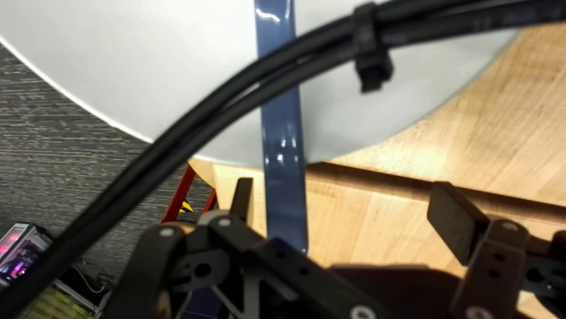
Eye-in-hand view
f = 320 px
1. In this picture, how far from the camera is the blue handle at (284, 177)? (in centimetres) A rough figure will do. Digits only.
12
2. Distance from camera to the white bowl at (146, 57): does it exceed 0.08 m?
Yes
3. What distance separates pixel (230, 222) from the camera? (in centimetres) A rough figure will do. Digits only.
12
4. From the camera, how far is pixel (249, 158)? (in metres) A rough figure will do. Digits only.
0.13
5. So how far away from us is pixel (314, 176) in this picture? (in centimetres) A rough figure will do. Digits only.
24
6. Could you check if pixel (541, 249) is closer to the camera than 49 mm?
No
